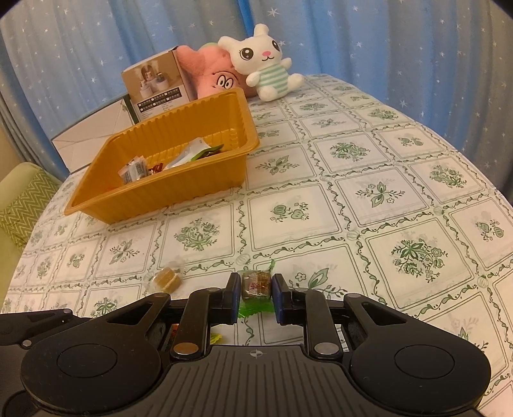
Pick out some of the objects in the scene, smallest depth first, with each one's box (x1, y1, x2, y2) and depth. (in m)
1. clear plastic snack packet: [238, 259, 275, 318], 0.128 m
2. small brown wrapped candy: [240, 270, 271, 300], 0.131 m
3. small brown wrapped candy: [153, 267, 181, 294], 0.201 m
4. clear plastic snack packet: [143, 258, 184, 295], 0.203 m
5. clear plastic snack packet: [118, 156, 149, 184], 0.315 m
6. orange plastic basket: [64, 88, 259, 224], 0.383 m
7. white plush rabbit: [218, 24, 304, 101], 0.408 m
8. brown cardboard box: [121, 48, 195, 121], 0.441 m
9. pink plush toy: [176, 44, 256, 98], 0.451 m

